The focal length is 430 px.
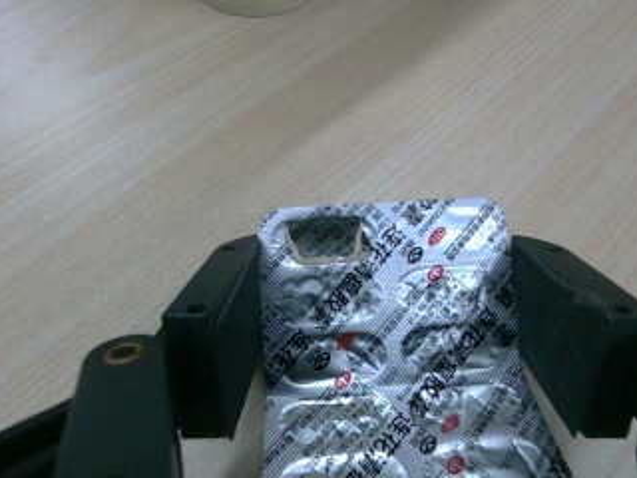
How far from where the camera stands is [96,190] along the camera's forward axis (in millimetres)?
130

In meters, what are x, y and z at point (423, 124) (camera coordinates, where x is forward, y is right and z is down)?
(0.135, 0.033, -0.036)

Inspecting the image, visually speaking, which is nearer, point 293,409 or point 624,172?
point 293,409

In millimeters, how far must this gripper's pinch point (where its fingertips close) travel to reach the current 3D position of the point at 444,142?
46

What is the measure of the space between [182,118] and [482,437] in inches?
4.85

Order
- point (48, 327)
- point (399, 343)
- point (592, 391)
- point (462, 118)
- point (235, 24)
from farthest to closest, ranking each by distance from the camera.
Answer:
point (235, 24), point (462, 118), point (48, 327), point (399, 343), point (592, 391)

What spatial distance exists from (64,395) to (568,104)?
16.6cm

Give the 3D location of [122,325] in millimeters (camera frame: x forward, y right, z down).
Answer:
(110, -48, 21)

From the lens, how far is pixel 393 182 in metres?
0.12

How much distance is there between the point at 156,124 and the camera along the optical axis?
0.461 ft

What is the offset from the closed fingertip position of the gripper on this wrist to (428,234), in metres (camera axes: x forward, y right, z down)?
(-0.021, 0.004, -0.008)

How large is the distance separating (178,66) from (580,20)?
150 mm

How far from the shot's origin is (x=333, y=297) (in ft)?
0.29

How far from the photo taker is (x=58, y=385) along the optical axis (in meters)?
0.10

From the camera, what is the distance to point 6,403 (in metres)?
0.10

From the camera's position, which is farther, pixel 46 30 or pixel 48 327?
pixel 46 30

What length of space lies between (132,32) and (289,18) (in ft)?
0.19

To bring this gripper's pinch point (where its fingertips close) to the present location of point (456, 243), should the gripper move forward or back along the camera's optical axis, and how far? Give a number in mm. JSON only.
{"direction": "back", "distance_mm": 23}

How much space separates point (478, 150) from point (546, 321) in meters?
0.07

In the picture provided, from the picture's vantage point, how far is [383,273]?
8.9 centimetres

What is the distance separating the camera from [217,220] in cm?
12.3

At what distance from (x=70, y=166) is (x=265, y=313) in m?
0.09

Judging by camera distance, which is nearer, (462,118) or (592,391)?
(592,391)

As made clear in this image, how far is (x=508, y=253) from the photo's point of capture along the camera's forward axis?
8.8cm

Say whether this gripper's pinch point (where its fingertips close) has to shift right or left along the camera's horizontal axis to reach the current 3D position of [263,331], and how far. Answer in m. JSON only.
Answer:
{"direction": "left", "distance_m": 0.031}

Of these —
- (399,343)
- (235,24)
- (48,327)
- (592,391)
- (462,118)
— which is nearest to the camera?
(592,391)

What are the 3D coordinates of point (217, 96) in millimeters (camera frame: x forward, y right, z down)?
(145, -33, -47)
